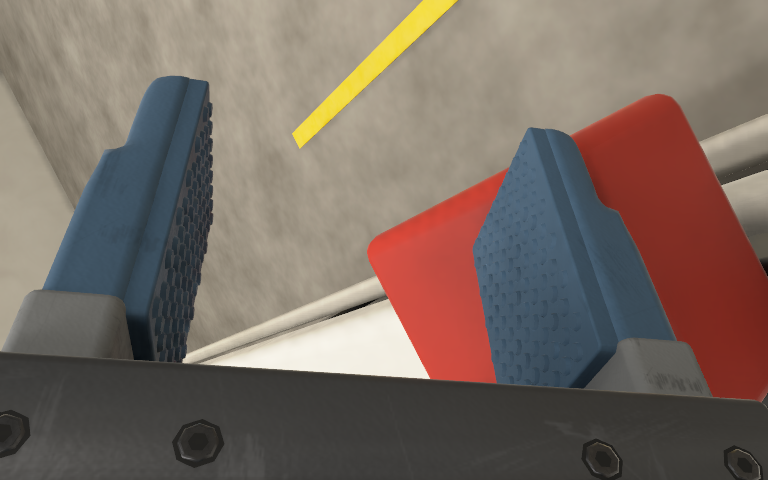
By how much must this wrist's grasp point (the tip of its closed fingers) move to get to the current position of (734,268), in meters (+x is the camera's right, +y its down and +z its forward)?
(0.087, 0.020, 0.012)

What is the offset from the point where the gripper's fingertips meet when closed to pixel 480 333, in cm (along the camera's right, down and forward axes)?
(3.1, 3.9, 3.6)

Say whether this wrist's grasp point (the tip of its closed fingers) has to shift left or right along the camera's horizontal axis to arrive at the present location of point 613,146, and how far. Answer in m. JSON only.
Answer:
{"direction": "right", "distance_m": 0.054}

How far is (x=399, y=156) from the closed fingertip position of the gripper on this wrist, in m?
1.371

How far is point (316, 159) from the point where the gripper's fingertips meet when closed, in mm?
1655

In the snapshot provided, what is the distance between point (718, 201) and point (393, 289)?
0.092 metres

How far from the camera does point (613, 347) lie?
88 millimetres

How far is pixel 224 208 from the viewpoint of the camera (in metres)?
2.364

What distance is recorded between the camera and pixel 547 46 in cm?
108.0

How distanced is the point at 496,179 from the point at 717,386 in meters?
0.064

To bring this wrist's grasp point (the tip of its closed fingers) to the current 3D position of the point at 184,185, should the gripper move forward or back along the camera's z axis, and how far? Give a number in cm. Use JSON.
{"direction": "back", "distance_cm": 3.5}

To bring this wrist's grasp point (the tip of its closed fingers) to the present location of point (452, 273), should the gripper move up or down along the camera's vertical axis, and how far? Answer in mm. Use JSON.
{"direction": "down", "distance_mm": 23}

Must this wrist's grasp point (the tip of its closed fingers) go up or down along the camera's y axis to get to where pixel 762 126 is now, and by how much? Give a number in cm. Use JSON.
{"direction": "up", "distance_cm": 2.5}

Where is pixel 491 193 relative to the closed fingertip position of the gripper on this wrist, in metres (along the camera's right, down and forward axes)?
(0.031, 0.003, 0.014)

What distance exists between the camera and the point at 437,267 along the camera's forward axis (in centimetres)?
16.9

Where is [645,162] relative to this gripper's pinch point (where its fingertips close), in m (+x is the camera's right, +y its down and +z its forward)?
(0.063, -0.003, 0.005)

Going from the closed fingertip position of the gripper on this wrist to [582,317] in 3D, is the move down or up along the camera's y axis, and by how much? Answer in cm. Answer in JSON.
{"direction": "down", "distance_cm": 2.6}

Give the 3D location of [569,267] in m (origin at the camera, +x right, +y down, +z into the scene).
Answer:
(0.030, 0.004, 0.099)

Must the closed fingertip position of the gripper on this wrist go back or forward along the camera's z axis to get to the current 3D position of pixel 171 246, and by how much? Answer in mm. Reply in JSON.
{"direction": "back", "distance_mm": 42}
